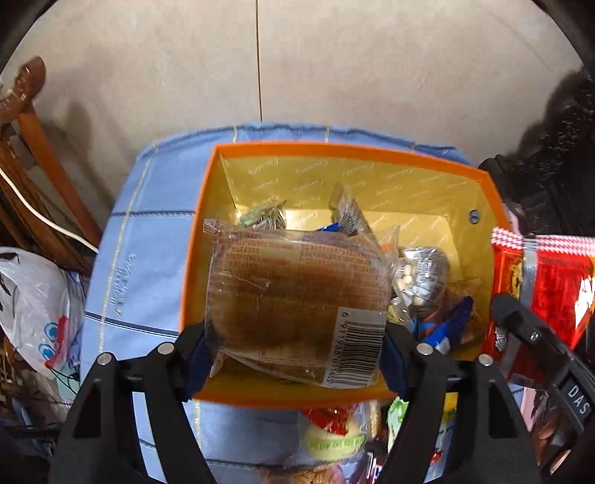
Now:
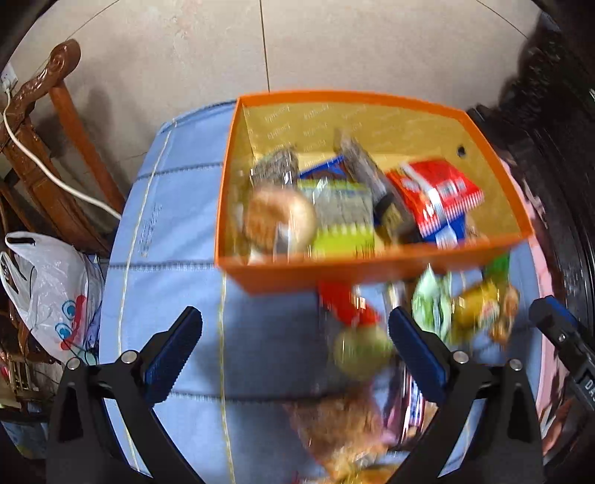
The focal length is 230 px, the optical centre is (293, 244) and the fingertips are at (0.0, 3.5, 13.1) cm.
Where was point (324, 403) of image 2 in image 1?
[294, 474]
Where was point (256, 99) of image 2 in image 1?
[237, 150]
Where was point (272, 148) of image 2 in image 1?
[257, 202]
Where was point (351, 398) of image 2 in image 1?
[320, 471]
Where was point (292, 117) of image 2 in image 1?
[281, 170]
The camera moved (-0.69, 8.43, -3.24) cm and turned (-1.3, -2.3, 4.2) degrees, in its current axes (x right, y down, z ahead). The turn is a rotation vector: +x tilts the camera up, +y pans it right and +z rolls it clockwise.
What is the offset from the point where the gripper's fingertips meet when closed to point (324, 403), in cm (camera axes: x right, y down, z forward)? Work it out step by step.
In image 1: (294, 474)
Lens distortion: too large to triangulate
Depth ≈ 19.1 cm
Right of the camera ≈ 3.1 cm
Down from the camera ≈ 16.1 cm
Offset = (right, down, depth) − fingertips = (3.1, 16.1, 19.1) − (0.0, 3.5, 13.1) = (3.1, 12.6, 6.0) cm
Would closing now pinch that exact spot? no
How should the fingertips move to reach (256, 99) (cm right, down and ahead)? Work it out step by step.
In image 1: (237, 150)
Lens distortion: too large to triangulate
Depth ≈ 23.9 cm
Right of the camera ≈ -4.6 cm
Down from the camera ≈ -17.7 cm
Offset = (right, down, depth) − fingertips = (-4.6, -17.7, 23.9) − (0.0, 3.5, 13.1) = (-4.6, -21.2, 10.8) cm
Would closing now pinch that exact spot? no
